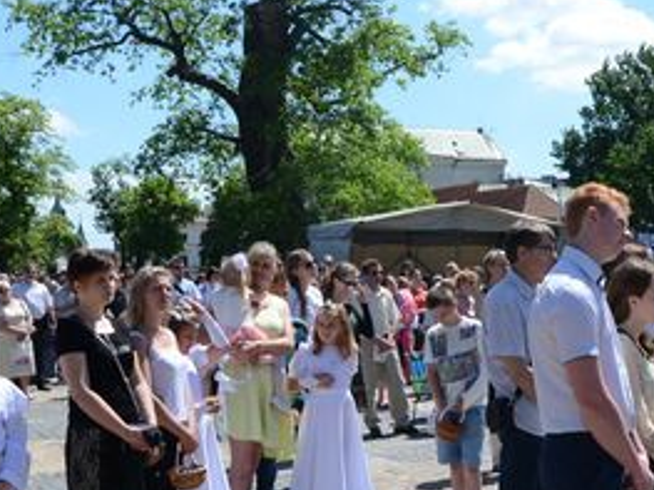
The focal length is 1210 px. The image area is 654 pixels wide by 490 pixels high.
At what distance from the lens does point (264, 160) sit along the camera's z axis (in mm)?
38840

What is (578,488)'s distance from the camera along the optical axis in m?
4.38

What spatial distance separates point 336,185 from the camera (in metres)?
37.5

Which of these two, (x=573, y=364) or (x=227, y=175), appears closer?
(x=573, y=364)

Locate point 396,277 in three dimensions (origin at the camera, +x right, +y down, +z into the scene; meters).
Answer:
(1.31, 0.61, 22.76)

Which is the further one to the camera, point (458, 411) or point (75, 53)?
point (75, 53)

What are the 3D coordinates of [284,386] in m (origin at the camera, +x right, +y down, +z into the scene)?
(-0.29, 0.98, 8.40)

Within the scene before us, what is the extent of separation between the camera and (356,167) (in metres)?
38.3

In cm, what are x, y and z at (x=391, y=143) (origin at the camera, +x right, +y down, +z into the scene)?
(212, -329, 3946)

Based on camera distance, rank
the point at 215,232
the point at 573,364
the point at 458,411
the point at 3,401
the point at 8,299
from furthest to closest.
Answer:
the point at 215,232
the point at 8,299
the point at 458,411
the point at 3,401
the point at 573,364

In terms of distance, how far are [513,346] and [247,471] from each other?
2721mm

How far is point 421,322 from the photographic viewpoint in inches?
772

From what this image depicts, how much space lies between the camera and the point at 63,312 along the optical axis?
6.54m

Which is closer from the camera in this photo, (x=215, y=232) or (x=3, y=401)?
(x=3, y=401)

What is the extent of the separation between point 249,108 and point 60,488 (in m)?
27.6

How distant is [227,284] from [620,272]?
4295 millimetres

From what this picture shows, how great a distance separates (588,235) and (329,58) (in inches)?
1336

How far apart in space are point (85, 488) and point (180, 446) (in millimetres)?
835

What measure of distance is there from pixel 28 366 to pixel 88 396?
567 inches

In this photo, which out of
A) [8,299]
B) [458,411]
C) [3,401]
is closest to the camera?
[3,401]

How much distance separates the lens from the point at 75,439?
20.8ft

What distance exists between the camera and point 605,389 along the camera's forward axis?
14.0 feet

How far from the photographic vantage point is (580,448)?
173 inches
